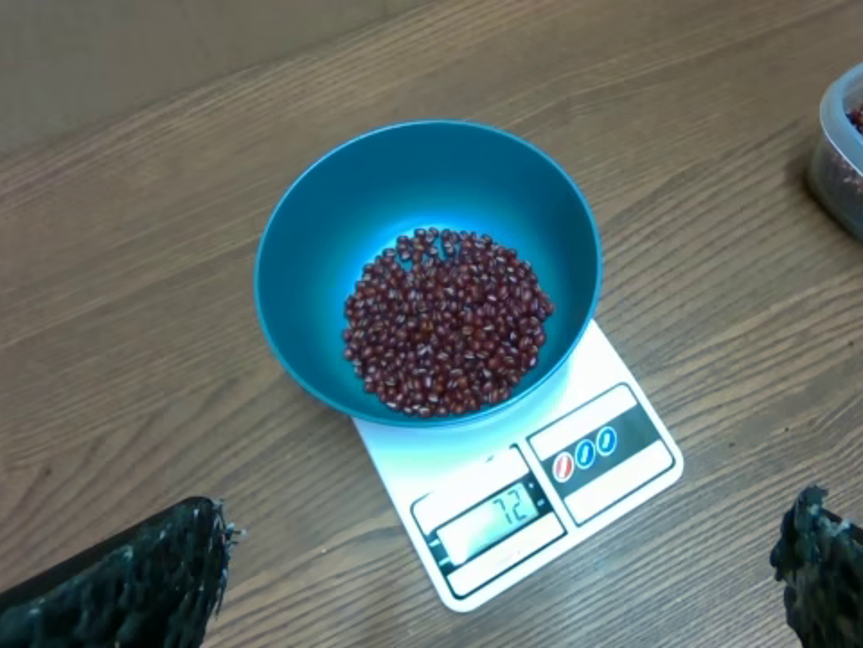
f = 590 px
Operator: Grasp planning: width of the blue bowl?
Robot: 6.5 inches
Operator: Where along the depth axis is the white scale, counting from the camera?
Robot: 12.6 inches
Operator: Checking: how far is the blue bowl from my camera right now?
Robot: 13.3 inches
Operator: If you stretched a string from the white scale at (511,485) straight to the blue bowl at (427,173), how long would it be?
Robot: 7.2 inches
